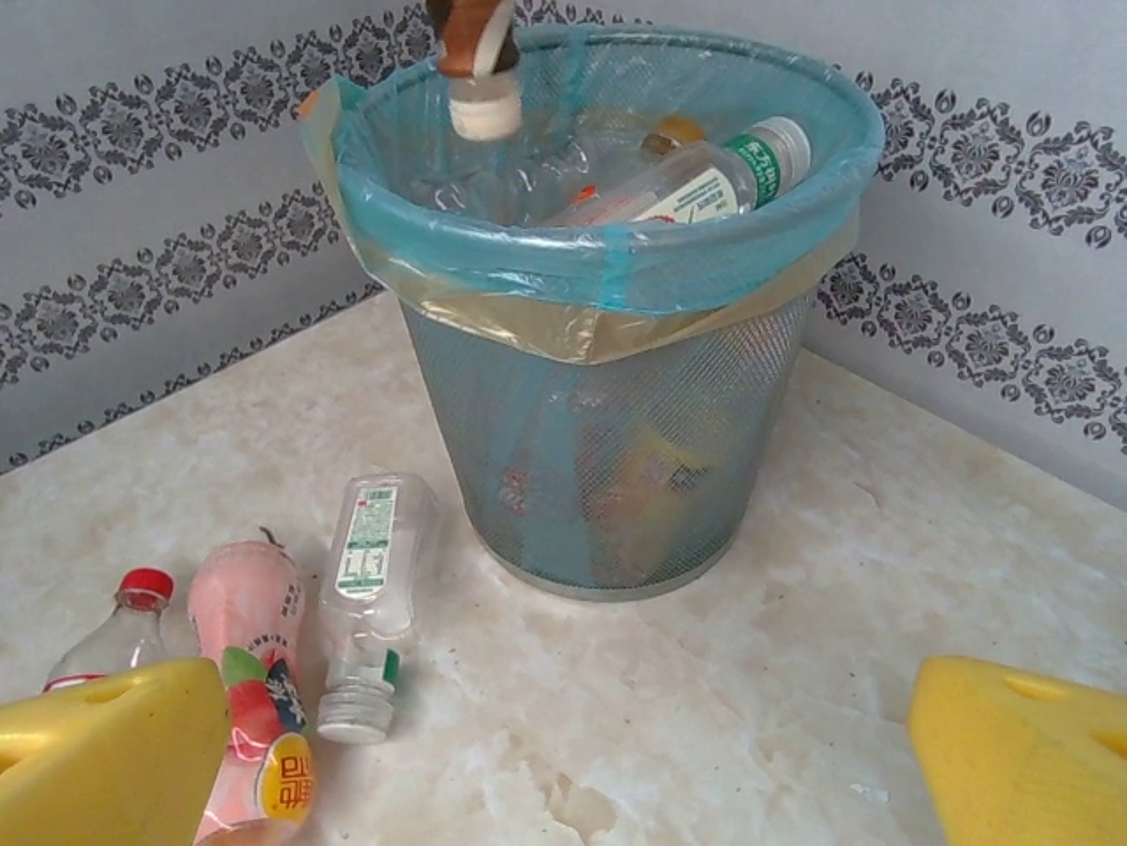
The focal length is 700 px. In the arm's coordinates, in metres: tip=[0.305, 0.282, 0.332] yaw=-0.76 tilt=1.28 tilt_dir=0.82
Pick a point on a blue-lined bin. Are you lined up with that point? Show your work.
Blue-lined bin: at (599, 441)
Where the gripper would land if it went straight down: below the image
Error right in the image ~ 0.012 m
Error up in the image ~ 0.205 m
Image right, in the arm's axes = (cos(yaw), sin(yaw)) = (cos(-0.76), sin(-0.76)) = (0.725, -0.689)
Image up, in the arm's axes = (-sin(yaw), cos(yaw)) = (0.689, 0.725)
Move = error right * image right + error up * image up = 0.012 * (0.725, -0.689) + 0.205 * (0.689, 0.725) = (0.150, 0.140) m
New position = tip + move = (0.305, 0.282) + (0.150, 0.140) = (0.455, 0.422) m
Distance to move = sqrt(0.150**2 + 0.140**2) = 0.205 m
Lined up (within 0.02 m)? 0.205 >= 0.02, so no
